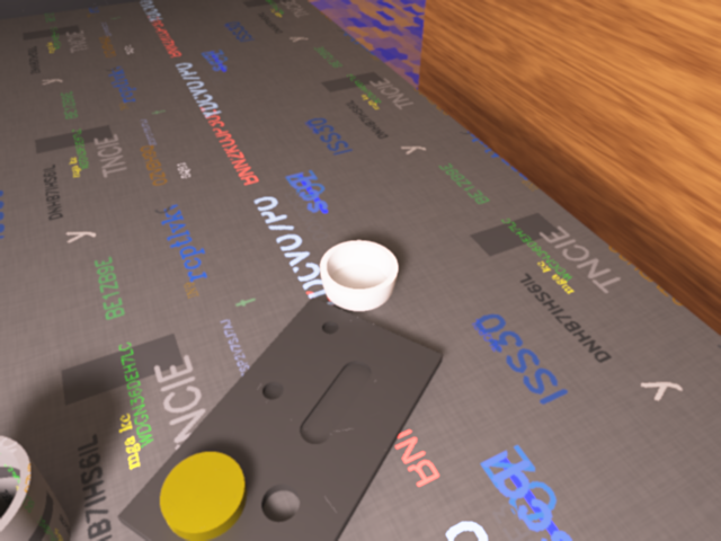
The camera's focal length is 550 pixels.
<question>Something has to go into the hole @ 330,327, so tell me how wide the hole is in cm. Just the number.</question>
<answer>1</answer>
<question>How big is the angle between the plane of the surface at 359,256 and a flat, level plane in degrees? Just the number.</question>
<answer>82</answer>
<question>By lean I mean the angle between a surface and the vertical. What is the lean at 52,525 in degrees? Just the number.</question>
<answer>4</answer>
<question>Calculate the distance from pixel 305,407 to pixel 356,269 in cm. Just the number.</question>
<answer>13</answer>
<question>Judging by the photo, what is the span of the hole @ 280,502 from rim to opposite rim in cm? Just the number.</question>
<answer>2</answer>
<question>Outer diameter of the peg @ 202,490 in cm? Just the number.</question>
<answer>4</answer>
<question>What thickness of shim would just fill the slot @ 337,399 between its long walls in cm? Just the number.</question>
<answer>2</answer>
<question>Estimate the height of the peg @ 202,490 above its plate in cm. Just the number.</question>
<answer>1</answer>
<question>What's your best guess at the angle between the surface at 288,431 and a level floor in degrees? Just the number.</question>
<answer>0</answer>
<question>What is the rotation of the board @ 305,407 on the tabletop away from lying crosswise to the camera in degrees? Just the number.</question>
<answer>60</answer>
